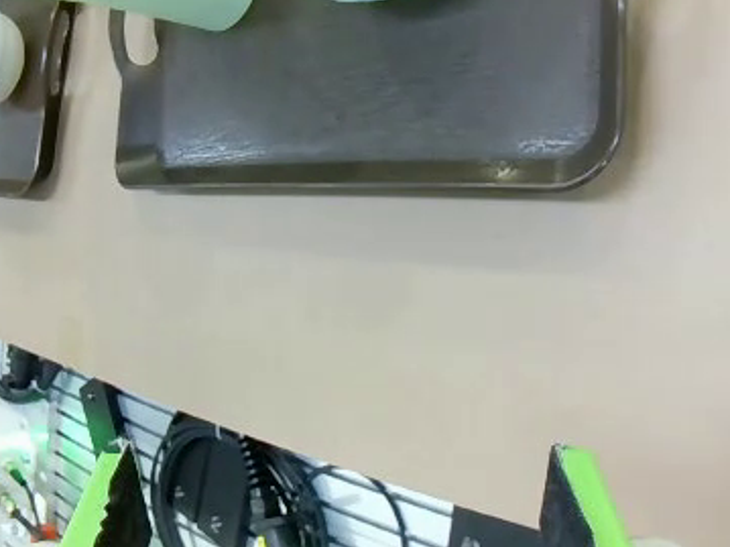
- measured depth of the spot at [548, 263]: 374mm.
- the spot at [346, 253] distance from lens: 475mm.
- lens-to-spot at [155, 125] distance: 619mm.
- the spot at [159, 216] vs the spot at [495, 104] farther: The spot at [159, 216].
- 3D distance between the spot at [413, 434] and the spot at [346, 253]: 123mm.
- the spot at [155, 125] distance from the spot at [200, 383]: 227mm.
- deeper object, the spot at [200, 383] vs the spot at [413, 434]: The spot at [200, 383].
